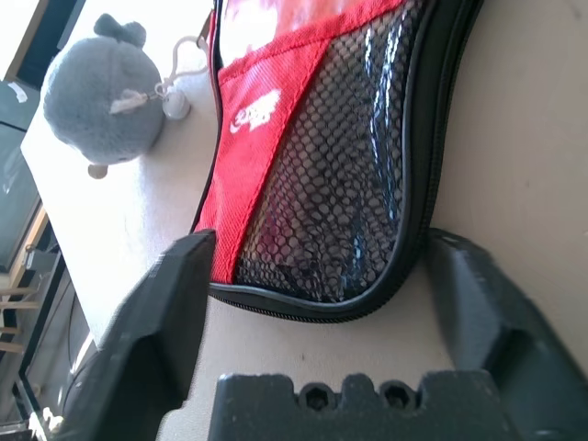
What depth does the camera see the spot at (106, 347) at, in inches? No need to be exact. The depth is 3 inches.
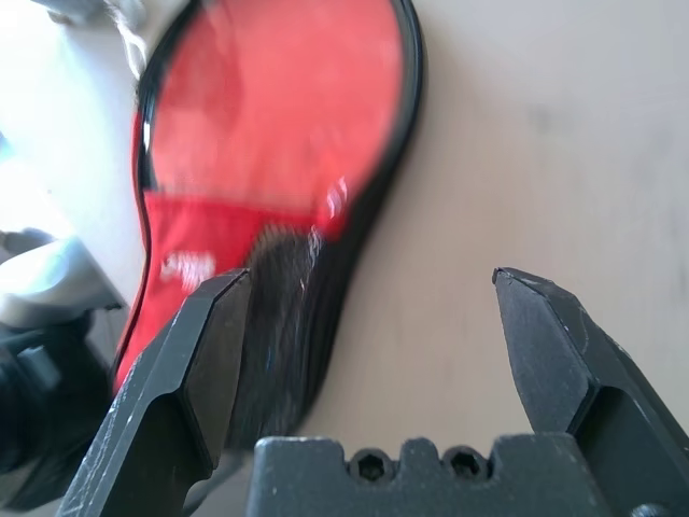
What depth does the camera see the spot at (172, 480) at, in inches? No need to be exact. The depth is 3 inches.
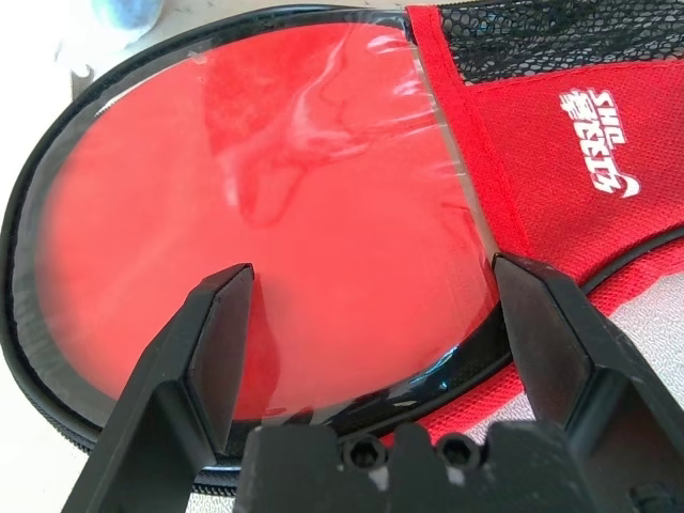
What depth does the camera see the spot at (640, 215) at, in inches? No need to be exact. The depth is 5 inches.
